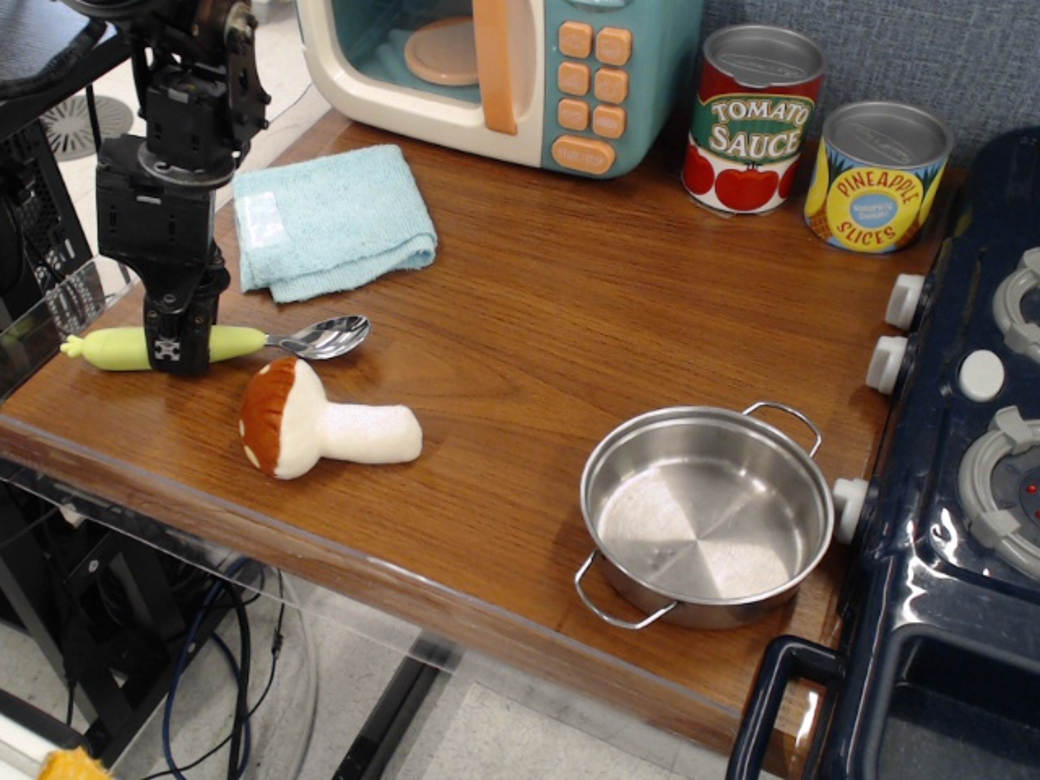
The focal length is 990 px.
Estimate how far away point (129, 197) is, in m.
0.42
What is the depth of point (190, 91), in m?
0.40
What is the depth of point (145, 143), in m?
0.43
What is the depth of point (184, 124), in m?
0.41
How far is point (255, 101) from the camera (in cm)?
42.8
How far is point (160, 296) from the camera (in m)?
0.42
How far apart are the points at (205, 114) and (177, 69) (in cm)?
3.0
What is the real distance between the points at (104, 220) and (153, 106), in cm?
5.7
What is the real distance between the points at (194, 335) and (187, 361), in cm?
2.5
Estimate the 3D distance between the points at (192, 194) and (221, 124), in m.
0.03
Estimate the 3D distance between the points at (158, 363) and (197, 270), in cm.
5.8
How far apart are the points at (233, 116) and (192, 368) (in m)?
0.13
